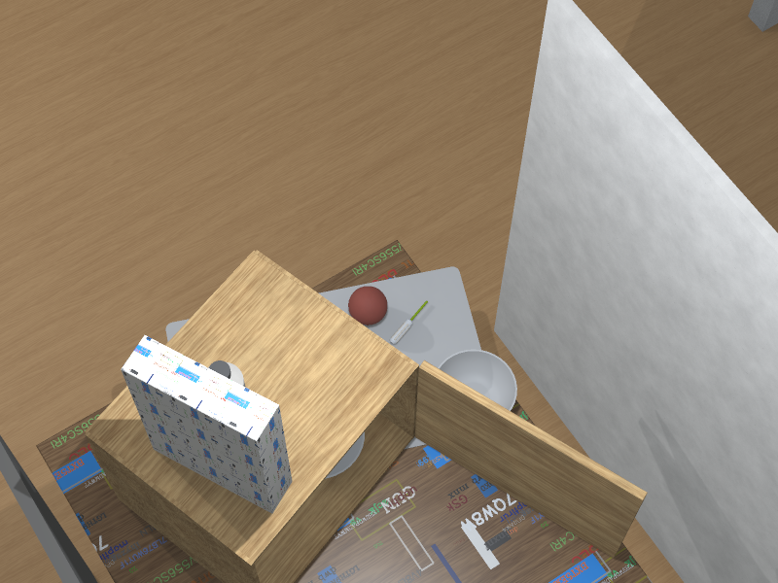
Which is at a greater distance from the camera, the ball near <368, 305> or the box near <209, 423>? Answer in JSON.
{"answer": "ball"}
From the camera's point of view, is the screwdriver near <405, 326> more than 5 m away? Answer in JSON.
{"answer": false}
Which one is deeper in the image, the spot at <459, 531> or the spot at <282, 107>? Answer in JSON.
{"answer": "spot at <282, 107>"}
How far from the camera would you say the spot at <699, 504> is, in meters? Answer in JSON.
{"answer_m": 2.67}
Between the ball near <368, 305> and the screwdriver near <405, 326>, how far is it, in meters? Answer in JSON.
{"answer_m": 0.08}
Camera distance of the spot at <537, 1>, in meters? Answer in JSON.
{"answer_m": 3.64}
